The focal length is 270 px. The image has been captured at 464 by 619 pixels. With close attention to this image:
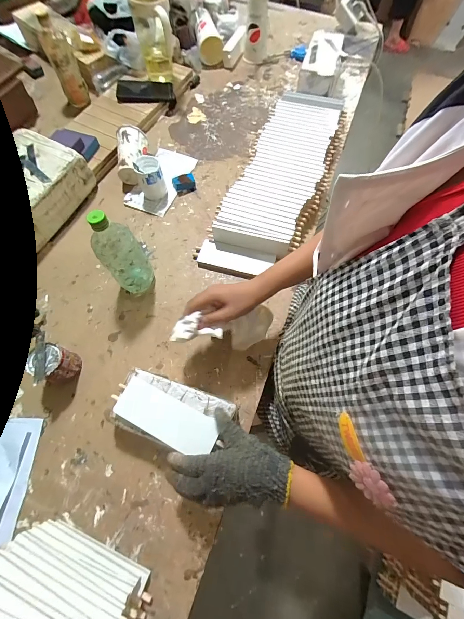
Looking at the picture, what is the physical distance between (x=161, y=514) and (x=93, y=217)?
0.51 metres

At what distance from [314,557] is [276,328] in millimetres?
1131

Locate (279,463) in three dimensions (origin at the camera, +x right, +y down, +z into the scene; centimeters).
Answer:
(6.4, 20.5, 35.5)

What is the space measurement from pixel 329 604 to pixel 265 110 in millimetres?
1850

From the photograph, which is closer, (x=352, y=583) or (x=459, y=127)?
(x=459, y=127)

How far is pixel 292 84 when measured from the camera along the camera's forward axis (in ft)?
3.25

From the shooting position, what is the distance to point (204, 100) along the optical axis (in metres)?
0.96

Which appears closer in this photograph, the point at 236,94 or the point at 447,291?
the point at 447,291

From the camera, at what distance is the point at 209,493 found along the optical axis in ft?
1.17

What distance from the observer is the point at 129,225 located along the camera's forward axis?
0.71 m

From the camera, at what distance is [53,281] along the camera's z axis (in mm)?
646

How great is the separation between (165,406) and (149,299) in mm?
258

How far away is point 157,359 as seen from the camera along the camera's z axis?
0.56m

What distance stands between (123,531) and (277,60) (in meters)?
1.57

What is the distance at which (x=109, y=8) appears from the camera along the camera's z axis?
0.90 meters

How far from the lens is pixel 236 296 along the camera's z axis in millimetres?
440

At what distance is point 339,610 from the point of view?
3.355 feet

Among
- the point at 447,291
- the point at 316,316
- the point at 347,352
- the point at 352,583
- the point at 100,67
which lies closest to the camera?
the point at 447,291

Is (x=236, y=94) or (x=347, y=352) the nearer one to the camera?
(x=347, y=352)

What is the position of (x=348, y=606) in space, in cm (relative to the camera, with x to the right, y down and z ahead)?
(44.9, 114.9, 102.3)

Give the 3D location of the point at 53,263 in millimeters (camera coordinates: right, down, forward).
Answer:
(-444, -113, 668)

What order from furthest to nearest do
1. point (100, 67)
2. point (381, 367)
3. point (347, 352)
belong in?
point (100, 67) > point (347, 352) > point (381, 367)

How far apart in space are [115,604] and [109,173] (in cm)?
90.9
